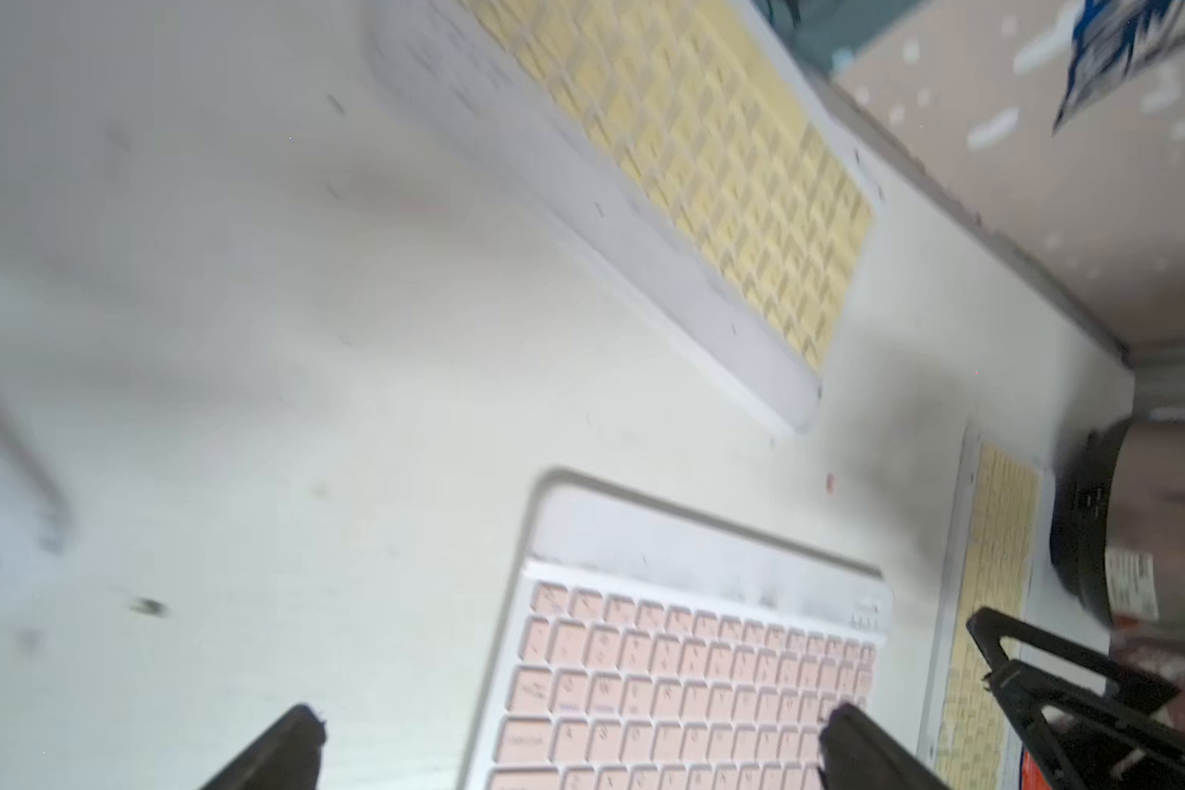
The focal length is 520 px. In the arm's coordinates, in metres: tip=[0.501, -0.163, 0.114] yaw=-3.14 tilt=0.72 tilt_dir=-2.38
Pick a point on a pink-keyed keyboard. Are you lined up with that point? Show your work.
Pink-keyed keyboard: at (657, 718)
Going straight down, the gripper lands at: (423, 598)
Gap right in the picture ≈ 0.101 m
Gap up in the picture ≈ -0.064 m
Picture right, in the arm's axes = (cos(yaw), sin(yaw)) = (cos(-3.14), sin(-3.14)) = (-1.000, -0.002)
Picture up, in the arm's axes = (-sin(yaw), cos(yaw)) = (0.002, -1.000)
Move = gap right × picture right + gap up × picture up = 0.101 × (-1.000, -0.002) + (-0.064) × (0.002, -1.000) = (-0.101, 0.064) m
New position = tip + move = (0.501, -0.163) + (-0.101, 0.064) = (0.400, -0.099) m
Length of the move = √((-0.101)² + 0.064²) = 0.120 m
Lined up (within 0.02 m)? 0.120 ≥ 0.02, so no
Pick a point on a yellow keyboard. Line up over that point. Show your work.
Yellow keyboard: at (646, 58)
Going straight down, the gripper lands at: (423, 598)
Gap right in the picture ≈ 0.090 m
Gap up in the picture ≈ 0.196 m
Picture right, in the arm's axes = (cos(yaw), sin(yaw)) = (cos(-3.14), sin(-3.14)) = (-1.000, -0.002)
Picture up, in the arm's axes = (-sin(yaw), cos(yaw)) = (0.002, -1.000)
Move = gap right × picture right + gap up × picture up = 0.090 × (-1.000, -0.002) + 0.196 × (0.002, -1.000) = (-0.090, -0.196) m
New position = tip + move = (0.501, -0.163) + (-0.090, -0.196) = (0.411, -0.359) m
Length of the move = √((-0.090)² + (-0.196)²) = 0.216 m
Lined up before moving (within 0.02 m)? 0.216 ≥ 0.02, so no
